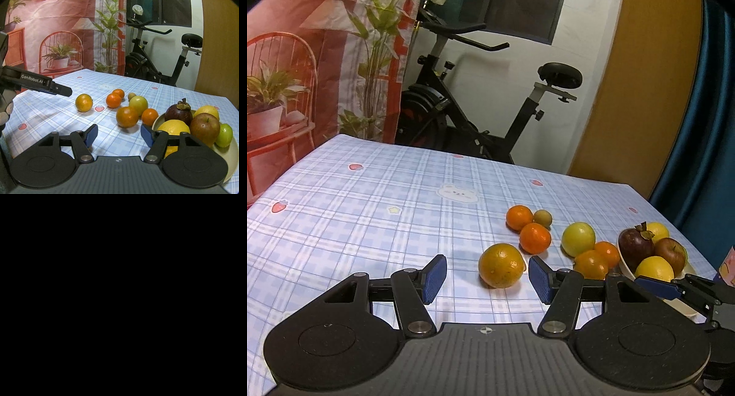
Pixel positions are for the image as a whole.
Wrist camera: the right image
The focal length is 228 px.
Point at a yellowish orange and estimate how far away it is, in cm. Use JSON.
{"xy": [502, 265], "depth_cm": 19.6}
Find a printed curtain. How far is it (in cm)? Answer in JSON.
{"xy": [323, 76], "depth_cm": 54.9}
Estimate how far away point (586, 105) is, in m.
1.11
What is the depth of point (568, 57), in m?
1.02
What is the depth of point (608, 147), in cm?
64.0
